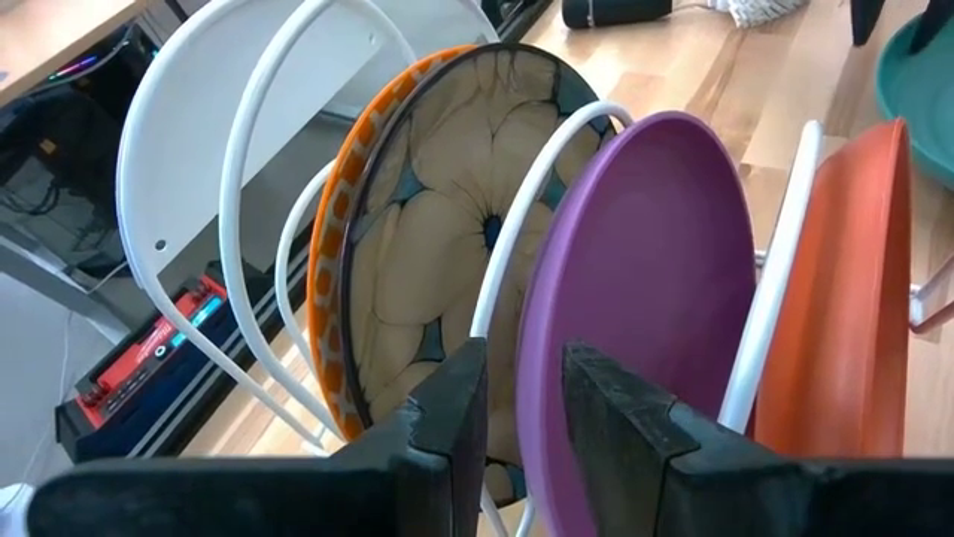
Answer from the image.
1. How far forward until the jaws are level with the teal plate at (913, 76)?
Roughly 28.8 centimeters.
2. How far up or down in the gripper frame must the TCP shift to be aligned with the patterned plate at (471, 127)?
Up: 4.3 centimeters.
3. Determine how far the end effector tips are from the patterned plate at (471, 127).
Roughly 12.5 centimeters.
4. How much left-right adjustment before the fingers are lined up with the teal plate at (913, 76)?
Right: 31.0 centimeters.
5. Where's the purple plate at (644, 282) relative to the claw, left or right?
Right.
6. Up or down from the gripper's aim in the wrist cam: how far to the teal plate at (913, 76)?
Up: 7.1 centimeters.
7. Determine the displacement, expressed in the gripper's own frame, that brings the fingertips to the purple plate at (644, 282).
Right: 6.5 centimeters / down: 2.5 centimeters / forward: 11.1 centimeters.
